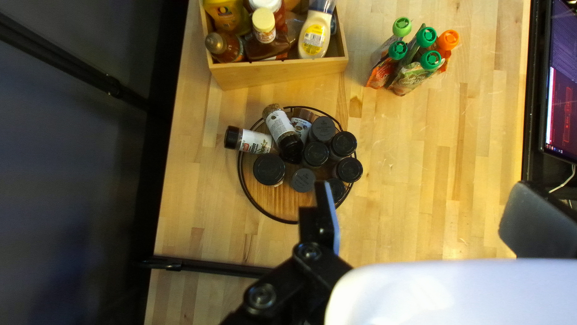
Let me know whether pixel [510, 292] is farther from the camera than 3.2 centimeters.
yes
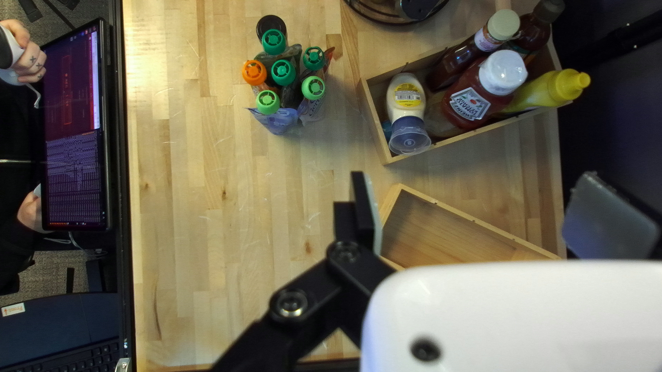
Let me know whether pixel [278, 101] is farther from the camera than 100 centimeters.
no
